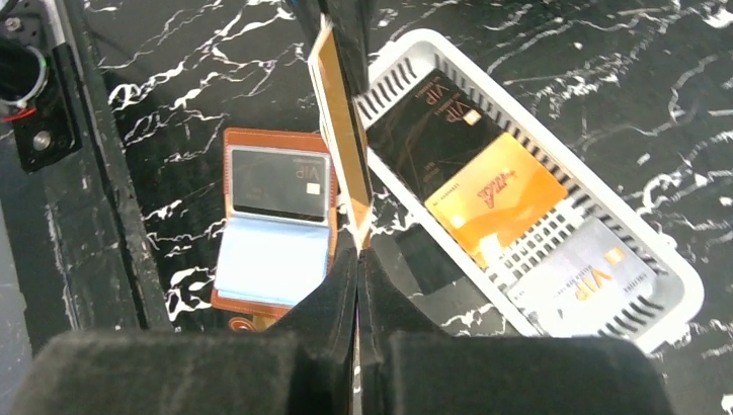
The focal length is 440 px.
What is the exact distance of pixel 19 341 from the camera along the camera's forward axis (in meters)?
0.427

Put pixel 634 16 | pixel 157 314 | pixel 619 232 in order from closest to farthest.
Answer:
pixel 619 232 < pixel 634 16 < pixel 157 314

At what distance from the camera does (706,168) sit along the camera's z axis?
316 millimetres

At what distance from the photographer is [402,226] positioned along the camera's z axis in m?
0.360

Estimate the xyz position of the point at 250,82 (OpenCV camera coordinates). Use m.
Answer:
(-0.109, -0.118, 0.409)

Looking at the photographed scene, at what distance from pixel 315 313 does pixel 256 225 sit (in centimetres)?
29.8

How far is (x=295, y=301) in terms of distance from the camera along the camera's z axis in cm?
35.9

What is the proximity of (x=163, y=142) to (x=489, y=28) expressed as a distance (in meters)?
0.318

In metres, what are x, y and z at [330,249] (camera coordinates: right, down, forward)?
(-0.030, 0.035, 0.366)

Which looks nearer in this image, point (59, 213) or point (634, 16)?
point (634, 16)

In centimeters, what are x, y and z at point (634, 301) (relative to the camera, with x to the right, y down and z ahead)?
(18.5, 6.5, 30.3)

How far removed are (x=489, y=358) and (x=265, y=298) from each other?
35.0 cm

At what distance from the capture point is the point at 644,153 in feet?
1.070

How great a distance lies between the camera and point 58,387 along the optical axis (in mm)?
31

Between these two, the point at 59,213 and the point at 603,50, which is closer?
the point at 603,50

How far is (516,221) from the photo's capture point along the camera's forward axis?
0.329m

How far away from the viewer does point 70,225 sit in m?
0.436

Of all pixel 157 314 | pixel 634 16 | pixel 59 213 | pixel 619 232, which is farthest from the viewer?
pixel 59 213

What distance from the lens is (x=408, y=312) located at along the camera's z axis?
9.0 centimetres

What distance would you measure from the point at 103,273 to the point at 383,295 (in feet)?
1.355

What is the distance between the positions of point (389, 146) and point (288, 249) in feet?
0.393

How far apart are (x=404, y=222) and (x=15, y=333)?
0.401 m

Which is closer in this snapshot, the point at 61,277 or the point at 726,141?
the point at 726,141
